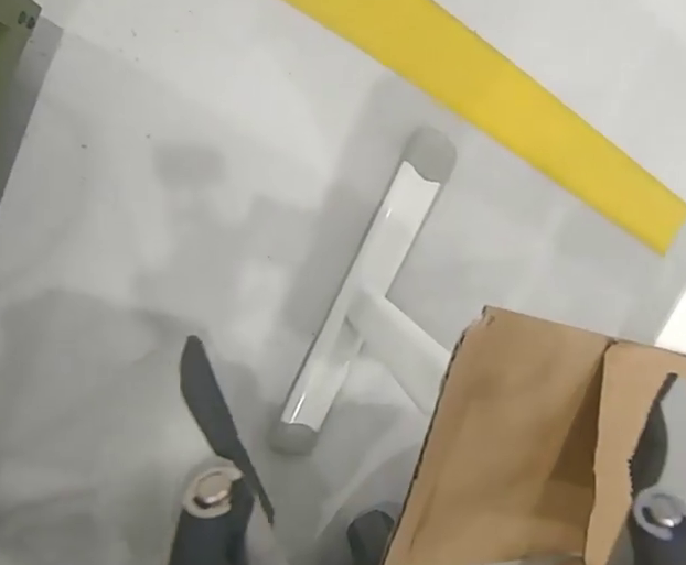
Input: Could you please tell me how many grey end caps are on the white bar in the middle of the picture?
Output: There are two grey end caps on the white bar.
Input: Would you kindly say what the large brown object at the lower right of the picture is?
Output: It is a cardboard box.
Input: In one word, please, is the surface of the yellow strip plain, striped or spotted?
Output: Plain
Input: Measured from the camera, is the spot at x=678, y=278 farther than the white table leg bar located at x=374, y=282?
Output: No.
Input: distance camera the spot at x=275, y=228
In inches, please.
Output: The spot at x=275, y=228 sits about 29.1 inches away.
